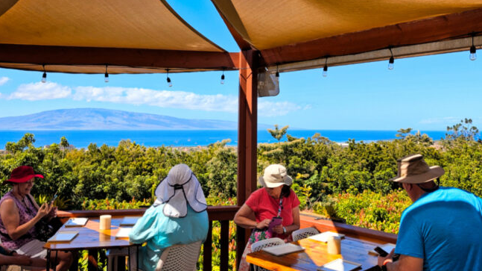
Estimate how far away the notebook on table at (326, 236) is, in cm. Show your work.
Opposite edges: (307, 237), (344, 235)
True size: about 29.4 cm
Size in pixels = sqrt((344 - 307)^2 + (237 - 235)^2) = 37 px
Focal length: about 390 px
Distance from the camera = focal length * true size / size in pixels = 390 * 29.4 / 37 = 309.9 cm
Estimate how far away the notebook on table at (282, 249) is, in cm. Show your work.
Opposite edges: (261, 249), (303, 249)
True size: about 29.2 cm
Size in pixels = 303 - 261 = 42 px
Distance from the camera = focal length * true size / size in pixels = 390 * 29.2 / 42 = 271.1 cm
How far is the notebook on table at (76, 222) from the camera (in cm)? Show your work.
Opposite edges: (65, 222), (87, 222)
True size: about 18.8 cm
Size in pixels = 87 - 65 = 22 px
Distance from the camera = focal length * true size / size in pixels = 390 * 18.8 / 22 = 333.3 cm
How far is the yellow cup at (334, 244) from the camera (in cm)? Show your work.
Opposite edges: (334, 235), (334, 254)
True size: about 13.6 cm
Size in pixels = 254 - 235 = 19 px
Distance from the camera = focal length * true size / size in pixels = 390 * 13.6 / 19 = 279.2 cm
